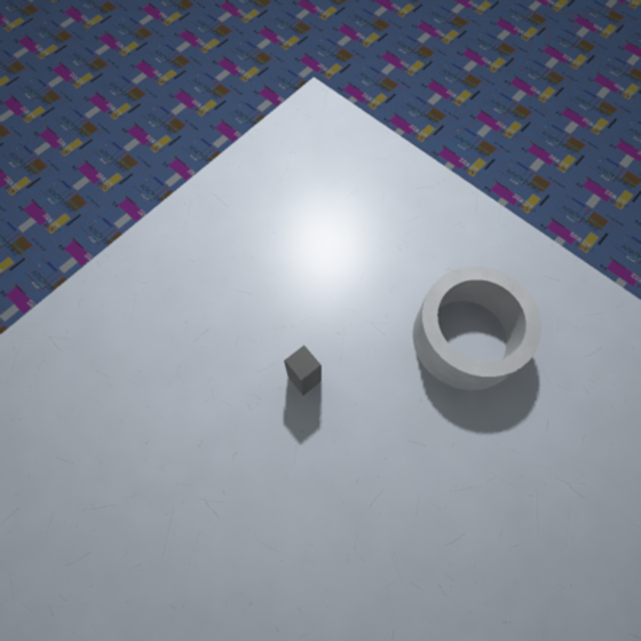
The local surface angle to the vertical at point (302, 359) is 90°.
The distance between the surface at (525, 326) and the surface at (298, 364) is 7.8 inches.
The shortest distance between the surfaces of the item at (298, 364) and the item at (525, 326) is 3.7 inches.
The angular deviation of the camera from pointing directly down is 21°.
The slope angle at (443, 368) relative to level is 89°.
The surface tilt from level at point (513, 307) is 90°.
